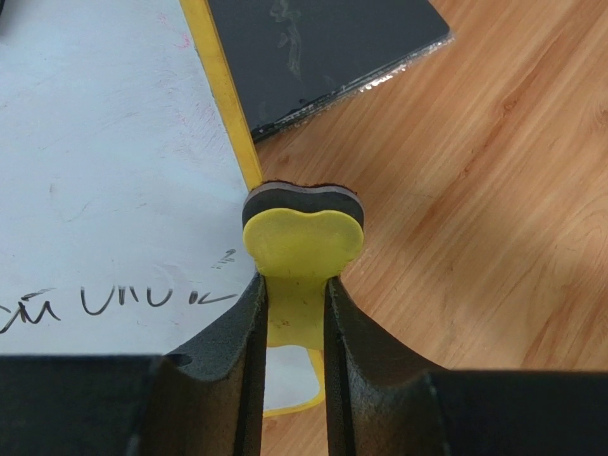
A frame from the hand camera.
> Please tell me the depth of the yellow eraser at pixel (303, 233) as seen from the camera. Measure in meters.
0.129 meters or so.
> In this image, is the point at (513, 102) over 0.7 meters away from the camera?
no
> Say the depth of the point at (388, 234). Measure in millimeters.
Around 276 millimeters.
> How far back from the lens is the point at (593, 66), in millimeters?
Depth: 274 millimeters.
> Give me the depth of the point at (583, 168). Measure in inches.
It's roughly 10.2 inches from the lens.
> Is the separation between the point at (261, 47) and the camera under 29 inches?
yes
